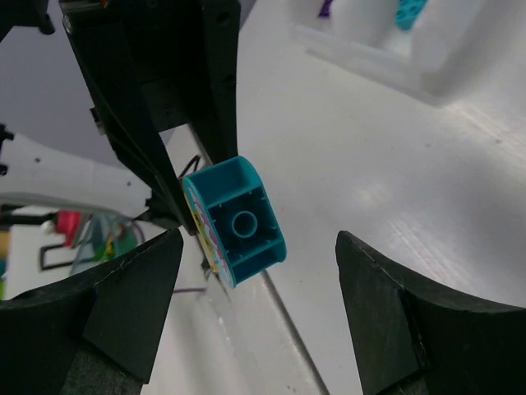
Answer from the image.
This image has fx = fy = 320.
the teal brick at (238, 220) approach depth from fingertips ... 11 mm
